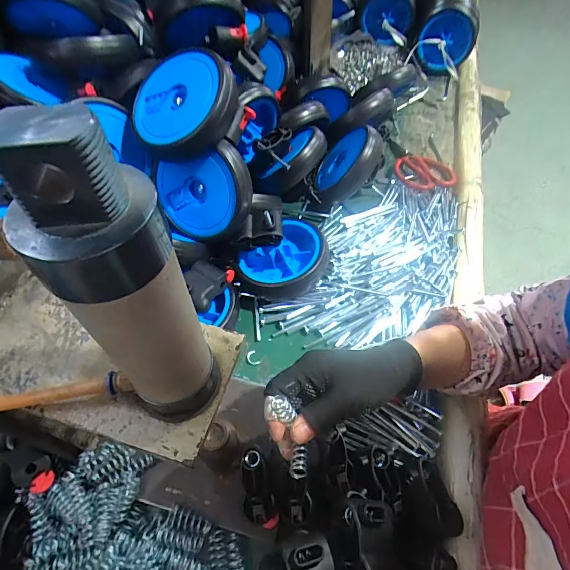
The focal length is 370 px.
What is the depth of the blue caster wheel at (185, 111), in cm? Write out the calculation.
Edges: (185, 49), (185, 158)
True size: about 12.7 cm
Size in pixels = 158 - 49 = 109 px
Distance = focal length * true size / size in pixels = 370 * 12.7 / 109 = 43.1 cm
